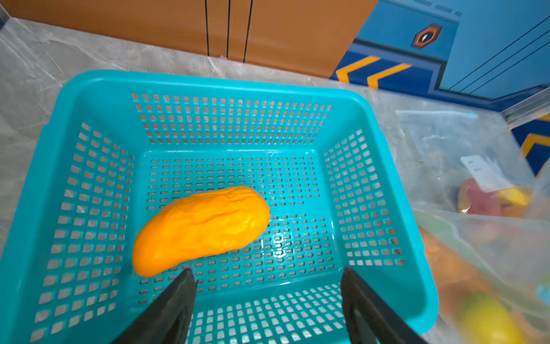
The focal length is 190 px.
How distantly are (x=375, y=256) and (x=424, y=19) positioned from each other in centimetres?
39.6

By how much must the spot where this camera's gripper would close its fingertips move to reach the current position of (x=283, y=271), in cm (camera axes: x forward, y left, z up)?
(16.8, -1.9, -8.2)

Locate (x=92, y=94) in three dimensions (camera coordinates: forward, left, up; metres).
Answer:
(0.191, 0.176, 0.069)

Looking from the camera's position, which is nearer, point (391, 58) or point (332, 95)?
point (332, 95)

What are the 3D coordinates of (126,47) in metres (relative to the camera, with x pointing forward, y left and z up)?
(0.336, 0.249, 0.198)

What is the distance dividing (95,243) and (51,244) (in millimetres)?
41

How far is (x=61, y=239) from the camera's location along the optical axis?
0.155m

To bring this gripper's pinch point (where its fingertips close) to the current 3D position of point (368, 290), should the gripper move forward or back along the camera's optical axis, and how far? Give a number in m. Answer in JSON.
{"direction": "back", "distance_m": 0.017}

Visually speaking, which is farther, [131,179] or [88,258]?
[131,179]

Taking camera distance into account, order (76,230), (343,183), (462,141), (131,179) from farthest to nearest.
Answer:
(462,141) > (343,183) > (131,179) > (76,230)

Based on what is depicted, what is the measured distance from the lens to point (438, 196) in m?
0.383

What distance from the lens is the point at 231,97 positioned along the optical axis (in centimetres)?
23.3

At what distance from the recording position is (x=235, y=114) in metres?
0.255

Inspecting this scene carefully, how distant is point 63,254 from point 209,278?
0.468ft

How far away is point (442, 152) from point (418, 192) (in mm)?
136

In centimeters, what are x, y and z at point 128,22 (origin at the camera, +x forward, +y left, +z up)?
(33.6, 24.6, 23.8)

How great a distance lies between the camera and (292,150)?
33.3 cm

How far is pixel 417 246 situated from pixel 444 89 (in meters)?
0.497

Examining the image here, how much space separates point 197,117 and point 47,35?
0.301 metres

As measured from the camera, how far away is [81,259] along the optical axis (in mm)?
181

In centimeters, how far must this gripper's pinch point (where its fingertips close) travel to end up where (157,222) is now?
16.4

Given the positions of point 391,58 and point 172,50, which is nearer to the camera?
point 172,50

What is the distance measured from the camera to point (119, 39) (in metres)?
0.339

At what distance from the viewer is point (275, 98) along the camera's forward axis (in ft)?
0.805

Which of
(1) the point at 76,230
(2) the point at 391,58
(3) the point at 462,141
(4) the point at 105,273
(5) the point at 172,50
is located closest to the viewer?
(1) the point at 76,230

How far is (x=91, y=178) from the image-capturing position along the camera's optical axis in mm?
189

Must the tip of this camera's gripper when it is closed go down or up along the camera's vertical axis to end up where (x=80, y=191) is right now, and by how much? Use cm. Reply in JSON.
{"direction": "up", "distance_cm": 3.1}
